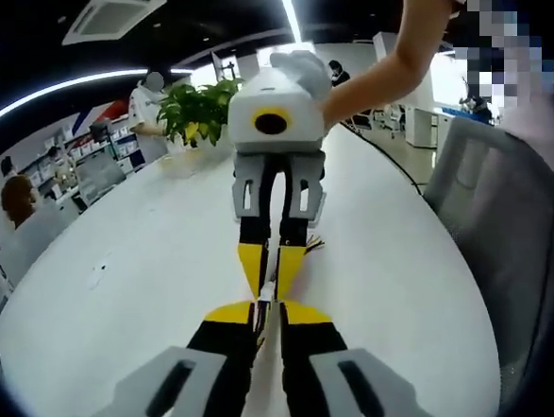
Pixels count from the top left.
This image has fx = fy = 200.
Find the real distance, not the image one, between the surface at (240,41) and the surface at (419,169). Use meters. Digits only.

5.50

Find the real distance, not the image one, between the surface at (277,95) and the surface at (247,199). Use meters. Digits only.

0.09

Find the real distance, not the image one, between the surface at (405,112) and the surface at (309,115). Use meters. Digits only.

4.67

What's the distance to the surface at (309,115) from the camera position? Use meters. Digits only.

0.13

